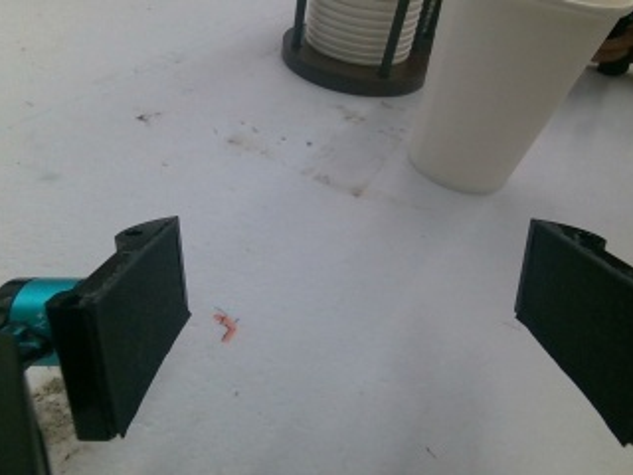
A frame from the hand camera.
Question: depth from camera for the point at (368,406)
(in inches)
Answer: ~5.1 inches.

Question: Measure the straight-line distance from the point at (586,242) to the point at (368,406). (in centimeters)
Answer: ~7.6 centimeters.

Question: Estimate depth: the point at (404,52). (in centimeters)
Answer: ~29.3 centimeters.

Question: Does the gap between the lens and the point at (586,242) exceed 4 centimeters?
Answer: Yes.

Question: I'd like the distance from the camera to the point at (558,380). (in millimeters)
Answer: ~145 millimeters.

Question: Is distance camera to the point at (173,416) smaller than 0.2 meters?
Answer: Yes.

